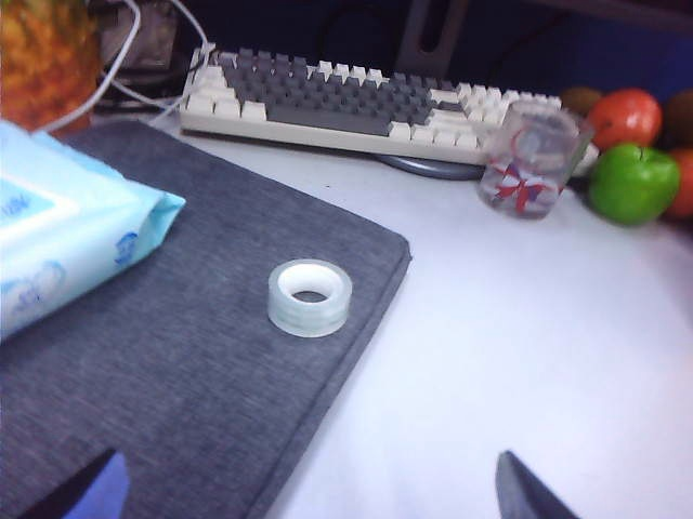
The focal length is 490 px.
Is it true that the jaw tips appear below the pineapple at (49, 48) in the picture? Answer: Yes.
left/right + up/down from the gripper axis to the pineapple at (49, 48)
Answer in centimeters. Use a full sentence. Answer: The alignment correction needed for the pineapple at (49, 48) in the tool frame is 21.3 cm left and 4.2 cm up.
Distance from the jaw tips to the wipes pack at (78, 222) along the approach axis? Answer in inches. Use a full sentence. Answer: Along the gripper's pointing direction, the wipes pack at (78, 222) lies ahead of the fingertips by 6.0 in.
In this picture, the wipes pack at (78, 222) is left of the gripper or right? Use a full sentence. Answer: From the hand's current position, the wipes pack at (78, 222) is to the left.
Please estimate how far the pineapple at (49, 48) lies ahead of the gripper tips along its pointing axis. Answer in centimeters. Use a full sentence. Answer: Along where the gripper points, the separation between its tips and the pineapple at (49, 48) is 31.5 cm.
